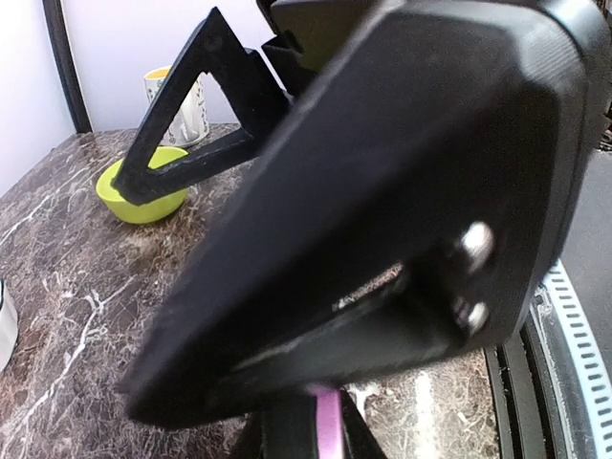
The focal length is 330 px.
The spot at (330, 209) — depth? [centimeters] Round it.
Somewhere near 3 centimeters.

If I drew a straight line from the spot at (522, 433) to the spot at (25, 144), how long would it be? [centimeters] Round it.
I get 84 centimeters.

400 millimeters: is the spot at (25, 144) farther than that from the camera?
yes

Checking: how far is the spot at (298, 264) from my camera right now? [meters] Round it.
Depth: 0.03 meters.

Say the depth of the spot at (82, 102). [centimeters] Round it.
Approximately 62 centimeters.

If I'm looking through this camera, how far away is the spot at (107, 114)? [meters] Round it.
Approximately 0.64 meters.

